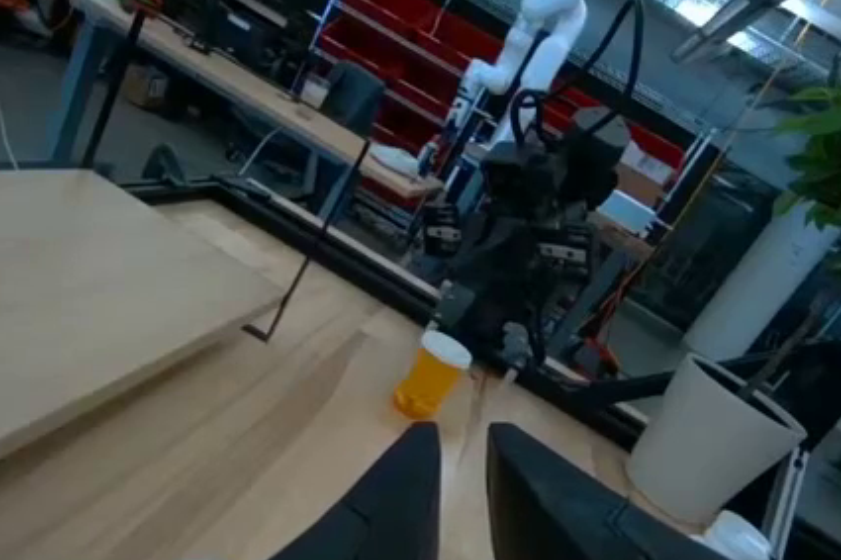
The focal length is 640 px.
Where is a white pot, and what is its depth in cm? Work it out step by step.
Pixel: (711, 442)
Endpoints: (658, 416), (753, 479)
Span in the image = sqrt((753 - 658)^2 + (479 - 416)^2) = 114 px
Real span: about 10.8 cm
Depth = focal length * real span / span in the image = 640 * 10.8 / 114 = 60.6 cm
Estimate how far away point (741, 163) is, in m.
4.273
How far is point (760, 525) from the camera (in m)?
0.705
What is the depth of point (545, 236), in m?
0.592
